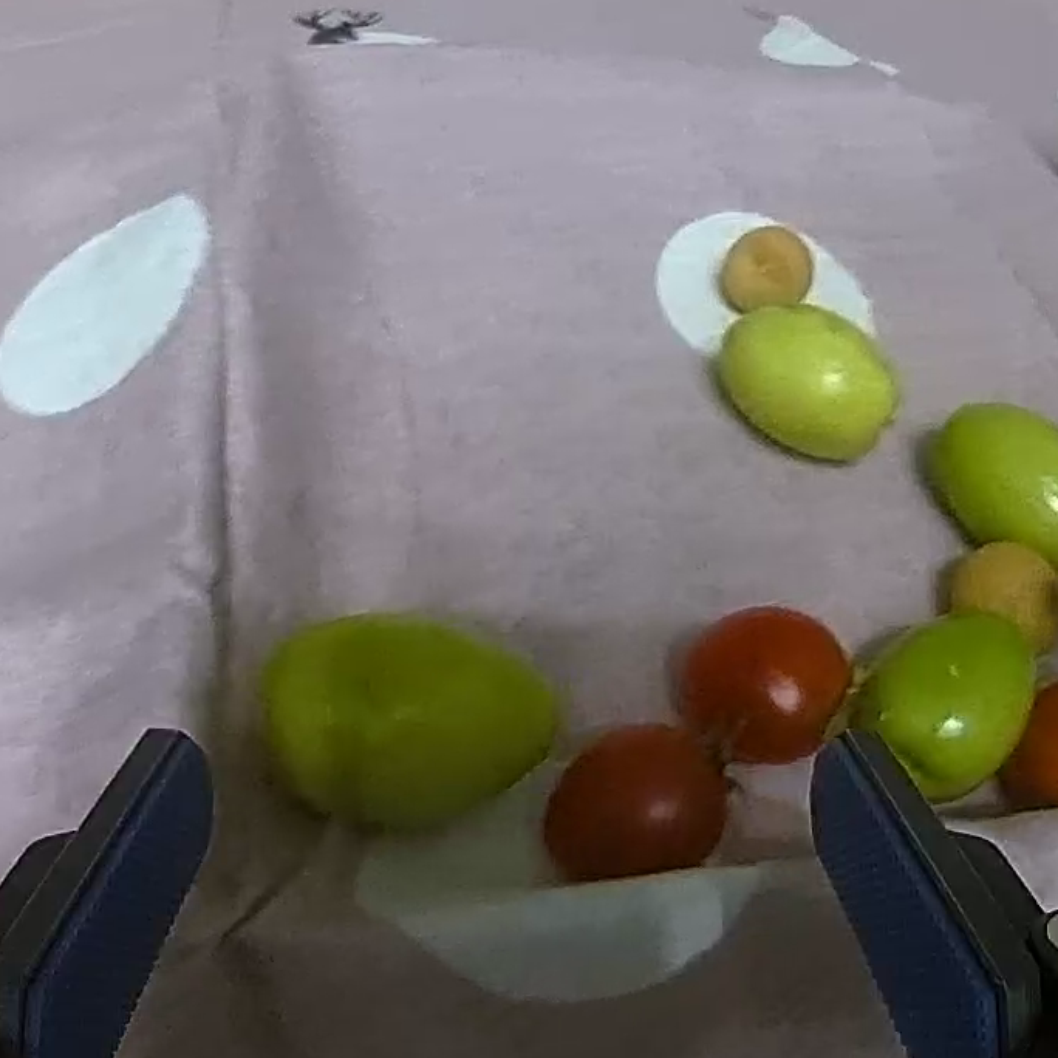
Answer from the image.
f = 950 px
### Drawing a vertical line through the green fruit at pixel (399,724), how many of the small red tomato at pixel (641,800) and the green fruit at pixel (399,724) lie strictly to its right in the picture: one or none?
one

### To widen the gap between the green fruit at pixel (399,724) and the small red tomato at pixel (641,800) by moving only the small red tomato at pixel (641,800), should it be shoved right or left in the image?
right

